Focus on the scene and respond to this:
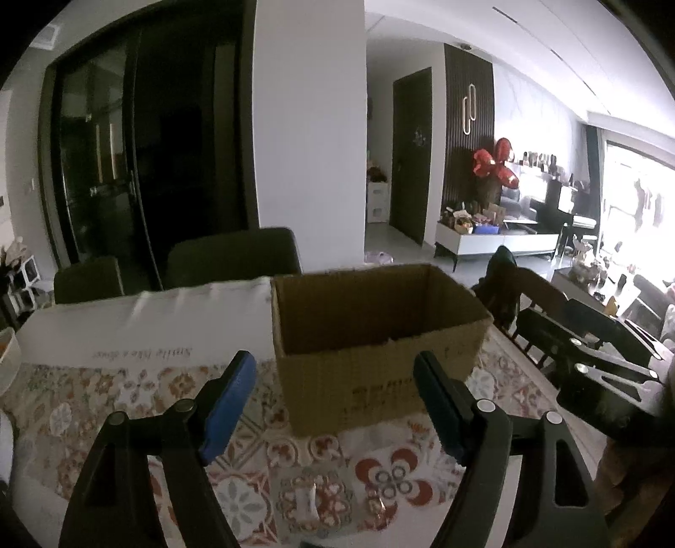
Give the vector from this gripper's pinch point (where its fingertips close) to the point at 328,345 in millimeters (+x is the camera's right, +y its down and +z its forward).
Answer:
(-10, 55, 265)

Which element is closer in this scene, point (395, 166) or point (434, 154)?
point (434, 154)

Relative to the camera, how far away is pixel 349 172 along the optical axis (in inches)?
51.26

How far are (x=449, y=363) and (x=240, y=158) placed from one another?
51.25 inches

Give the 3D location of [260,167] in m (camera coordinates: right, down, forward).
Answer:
(-0.369, -0.602, 1.170)

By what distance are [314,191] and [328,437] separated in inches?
48.83

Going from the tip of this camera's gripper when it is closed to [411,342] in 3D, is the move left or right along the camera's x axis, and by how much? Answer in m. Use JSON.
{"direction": "right", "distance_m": 0.070}

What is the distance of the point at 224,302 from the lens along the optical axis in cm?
55.4

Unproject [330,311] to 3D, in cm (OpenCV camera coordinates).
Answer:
(-0.5, 3.4, 36.3)

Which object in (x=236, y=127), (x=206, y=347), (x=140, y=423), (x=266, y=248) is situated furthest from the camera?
(x=236, y=127)

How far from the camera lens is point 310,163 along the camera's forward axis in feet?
4.028

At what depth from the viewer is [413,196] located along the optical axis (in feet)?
9.408

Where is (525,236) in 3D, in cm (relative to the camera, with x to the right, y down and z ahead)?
(216.5, -56.9, 231.6)

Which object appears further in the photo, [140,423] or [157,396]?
[157,396]

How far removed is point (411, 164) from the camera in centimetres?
278.9

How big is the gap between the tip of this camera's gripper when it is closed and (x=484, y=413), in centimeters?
8.0

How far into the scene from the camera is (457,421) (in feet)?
0.241

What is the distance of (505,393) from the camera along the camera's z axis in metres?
0.317

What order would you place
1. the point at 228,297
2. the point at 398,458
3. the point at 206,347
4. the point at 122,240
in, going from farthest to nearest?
the point at 122,240 > the point at 228,297 > the point at 206,347 > the point at 398,458

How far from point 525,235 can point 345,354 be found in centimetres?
306.2

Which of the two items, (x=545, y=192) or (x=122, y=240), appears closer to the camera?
(x=122, y=240)

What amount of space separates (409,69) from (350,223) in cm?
247.1

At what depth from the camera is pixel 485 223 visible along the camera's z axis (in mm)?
2144

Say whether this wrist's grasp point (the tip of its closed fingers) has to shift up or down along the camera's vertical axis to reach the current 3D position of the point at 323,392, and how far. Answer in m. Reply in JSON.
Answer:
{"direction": "down", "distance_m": 0.067}

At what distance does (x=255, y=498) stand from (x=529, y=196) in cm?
364.2

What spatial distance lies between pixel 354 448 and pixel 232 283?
0.501 m

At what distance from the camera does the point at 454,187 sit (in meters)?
2.275
